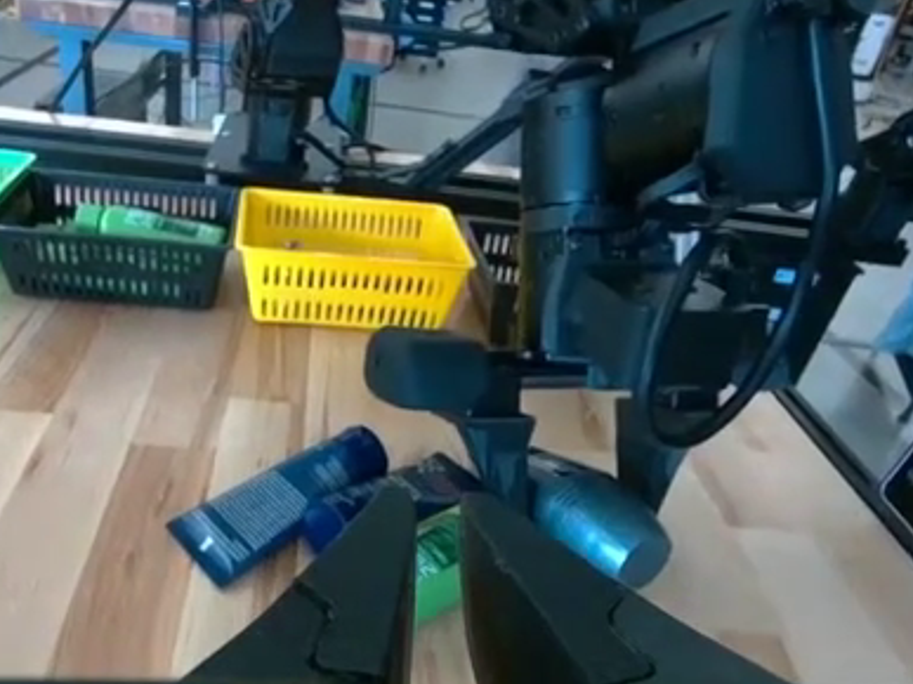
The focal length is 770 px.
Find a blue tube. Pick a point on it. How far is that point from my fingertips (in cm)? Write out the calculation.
Where the fingertips would meet: pixel (437, 539), depth ≈ 11.0 cm
Blue tube: pixel (244, 524), depth ≈ 33.8 cm
Ahead = object depth − fingertip depth = 33.8 − 11.0 = 22.8 cm
Right of the fingertips ≈ -6.4 cm
Down from the fingertips ≈ 3.4 cm
Straight-line distance = √(ahead² + right² + down²) = √(22.8² + (-6.4)² + 3.4²) = 23.9 cm
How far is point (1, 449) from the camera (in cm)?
37.2
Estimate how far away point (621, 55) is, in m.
0.297
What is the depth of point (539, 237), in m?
0.327
